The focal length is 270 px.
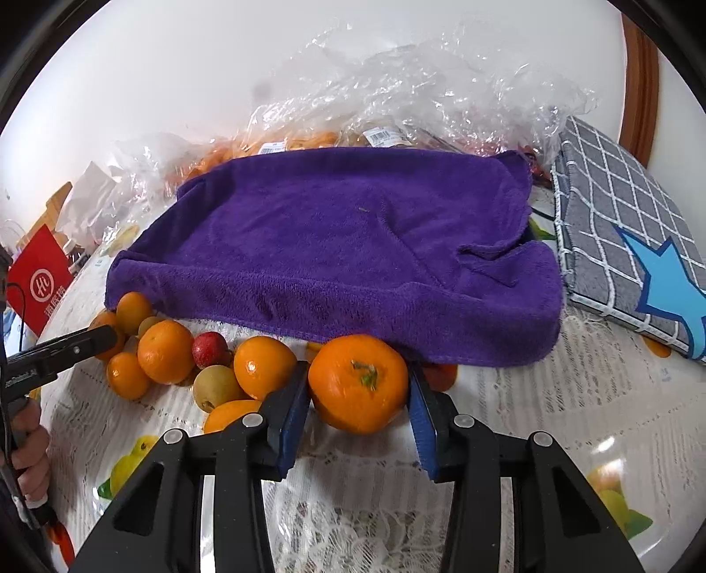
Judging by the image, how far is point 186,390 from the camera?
0.440ft

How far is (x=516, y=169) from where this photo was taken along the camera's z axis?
0.216 metres

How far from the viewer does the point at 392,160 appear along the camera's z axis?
0.835 ft

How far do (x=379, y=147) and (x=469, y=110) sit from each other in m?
0.132

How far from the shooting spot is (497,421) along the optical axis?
0.109 metres

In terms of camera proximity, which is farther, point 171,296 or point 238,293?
point 171,296

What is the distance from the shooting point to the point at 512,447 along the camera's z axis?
0.064 m

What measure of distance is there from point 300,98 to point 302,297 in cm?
36.5

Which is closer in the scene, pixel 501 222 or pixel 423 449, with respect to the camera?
pixel 423 449

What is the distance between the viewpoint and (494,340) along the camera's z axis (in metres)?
0.112

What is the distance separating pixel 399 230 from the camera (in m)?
0.203

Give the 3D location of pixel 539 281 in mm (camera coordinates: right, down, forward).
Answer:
(99, -10, 124)

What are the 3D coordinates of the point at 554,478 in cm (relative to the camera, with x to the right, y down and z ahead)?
(5.4, 5.0, 4.8)

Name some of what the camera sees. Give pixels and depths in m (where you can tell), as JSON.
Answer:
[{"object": "red fruit", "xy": [209, 349], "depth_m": 0.131}, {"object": "grey grid cushion", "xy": [618, 211]}, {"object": "stemmed orange", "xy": [358, 383], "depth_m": 0.097}, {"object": "greenish round fruit", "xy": [215, 387], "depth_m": 0.112}]

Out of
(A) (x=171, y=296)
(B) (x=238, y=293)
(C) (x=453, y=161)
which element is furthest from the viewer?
(C) (x=453, y=161)

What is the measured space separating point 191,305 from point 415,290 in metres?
0.148

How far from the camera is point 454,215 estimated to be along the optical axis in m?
0.213

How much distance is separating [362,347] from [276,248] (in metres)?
0.132
